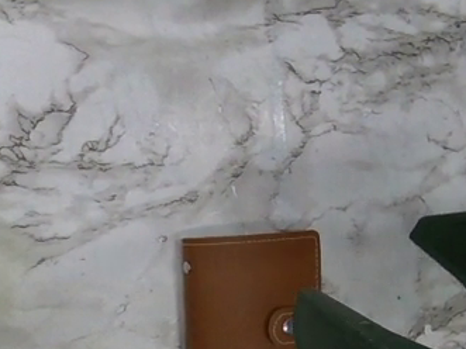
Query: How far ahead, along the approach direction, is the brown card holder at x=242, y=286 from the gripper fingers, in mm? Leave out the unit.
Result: 88
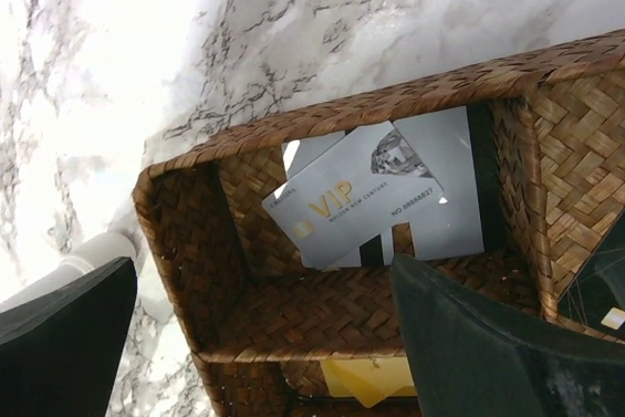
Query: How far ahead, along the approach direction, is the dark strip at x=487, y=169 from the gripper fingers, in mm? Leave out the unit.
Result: 69
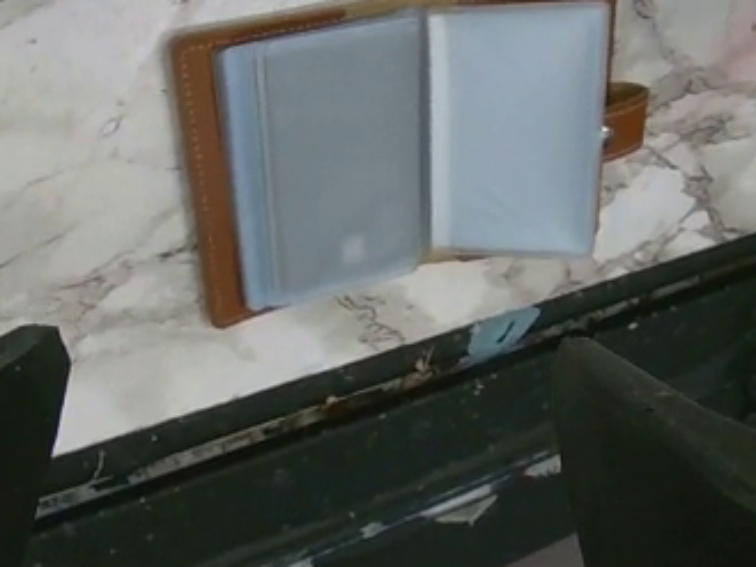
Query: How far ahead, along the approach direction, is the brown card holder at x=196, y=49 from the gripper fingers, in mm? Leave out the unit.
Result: 138
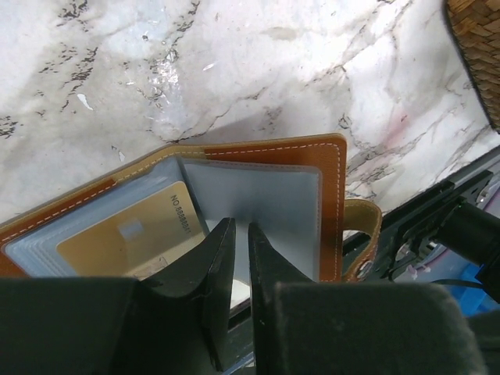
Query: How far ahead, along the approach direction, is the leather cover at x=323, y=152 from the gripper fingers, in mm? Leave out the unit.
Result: 8
